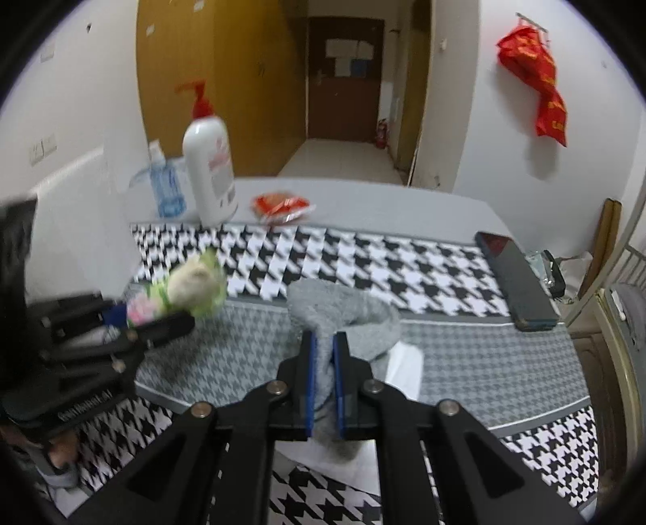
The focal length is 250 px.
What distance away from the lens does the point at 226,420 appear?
0.214ft

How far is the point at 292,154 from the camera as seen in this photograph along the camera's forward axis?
8.970 feet

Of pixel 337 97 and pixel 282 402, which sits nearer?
pixel 282 402

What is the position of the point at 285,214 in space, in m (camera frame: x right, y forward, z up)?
(-0.048, 0.306, 0.077)

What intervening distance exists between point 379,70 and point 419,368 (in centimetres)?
376.8

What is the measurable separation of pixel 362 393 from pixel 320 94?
12.545 ft

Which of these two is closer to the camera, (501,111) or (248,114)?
(501,111)

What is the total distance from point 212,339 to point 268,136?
214.2 cm

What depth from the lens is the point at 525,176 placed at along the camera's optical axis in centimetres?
92.1

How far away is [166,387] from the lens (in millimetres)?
157

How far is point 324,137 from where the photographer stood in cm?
332.9

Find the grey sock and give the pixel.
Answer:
(347, 319)

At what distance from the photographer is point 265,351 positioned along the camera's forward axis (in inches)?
7.46

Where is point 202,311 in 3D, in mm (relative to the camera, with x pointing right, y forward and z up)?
(-83, 154, -25)

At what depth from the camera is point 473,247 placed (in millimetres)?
296

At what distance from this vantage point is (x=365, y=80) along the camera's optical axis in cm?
263.0

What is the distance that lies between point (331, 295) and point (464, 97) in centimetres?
130.1

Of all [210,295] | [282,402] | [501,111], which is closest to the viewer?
[282,402]
